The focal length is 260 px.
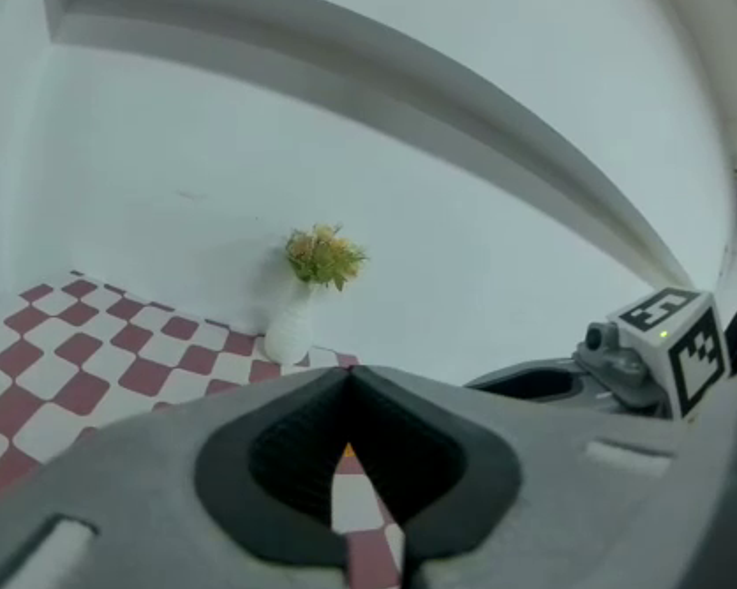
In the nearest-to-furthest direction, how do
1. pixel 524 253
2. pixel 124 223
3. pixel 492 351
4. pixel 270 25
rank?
pixel 270 25 → pixel 124 223 → pixel 524 253 → pixel 492 351

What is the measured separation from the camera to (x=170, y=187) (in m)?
0.48

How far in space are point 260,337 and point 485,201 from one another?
71.2cm

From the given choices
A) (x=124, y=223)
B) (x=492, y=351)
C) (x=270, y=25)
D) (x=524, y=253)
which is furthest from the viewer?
(x=492, y=351)

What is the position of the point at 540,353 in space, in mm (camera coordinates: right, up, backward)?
(689, -258, -999)

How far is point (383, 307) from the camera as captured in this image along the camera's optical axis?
725 millimetres

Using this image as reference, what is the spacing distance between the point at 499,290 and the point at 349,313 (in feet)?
1.58

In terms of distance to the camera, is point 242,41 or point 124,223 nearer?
point 242,41

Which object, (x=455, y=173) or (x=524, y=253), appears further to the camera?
(x=524, y=253)

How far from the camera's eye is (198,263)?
1.835 feet

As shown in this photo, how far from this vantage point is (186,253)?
54.2 cm

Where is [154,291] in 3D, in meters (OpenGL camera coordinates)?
(-0.529, -0.014, -0.554)

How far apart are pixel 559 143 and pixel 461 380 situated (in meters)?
0.79

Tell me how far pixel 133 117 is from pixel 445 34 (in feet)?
2.35

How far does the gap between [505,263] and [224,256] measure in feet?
2.60

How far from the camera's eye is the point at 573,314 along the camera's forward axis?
989 millimetres

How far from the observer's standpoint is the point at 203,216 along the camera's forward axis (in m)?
0.52

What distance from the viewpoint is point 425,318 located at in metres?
0.77

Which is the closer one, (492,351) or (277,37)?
(277,37)

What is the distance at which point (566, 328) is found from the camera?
3.292 ft

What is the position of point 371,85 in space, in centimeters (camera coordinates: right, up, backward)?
(1.3, 48.7, -50.5)

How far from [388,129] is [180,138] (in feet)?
1.61

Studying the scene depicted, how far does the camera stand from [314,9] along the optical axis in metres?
0.32
